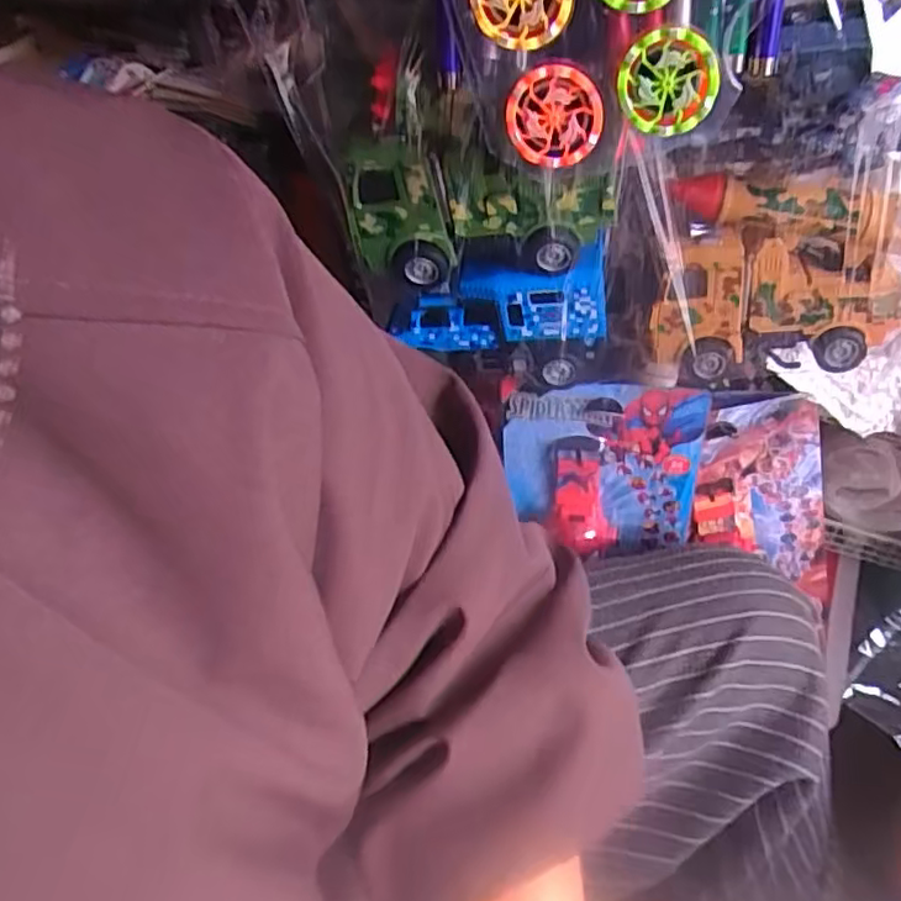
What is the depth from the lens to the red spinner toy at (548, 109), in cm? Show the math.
Edge pixels: (554, 62), (554, 170)
Real span across the view ≈ 4.7 cm
Apparent span = 170 - 62 = 108 px
Focal length ≈ 730 px
Distance from the camera = focal length * real span / apparent span = 730 * 4.7 / 108 = 31.8 cm
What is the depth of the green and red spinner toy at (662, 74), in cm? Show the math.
Edge pixels: (668, 24), (668, 138)
Real span across the view ≈ 4.7 cm
Apparent span = 138 - 24 = 114 px
Distance from the camera = focal length * real span / apparent span = 730 * 4.7 / 114 = 30.1 cm
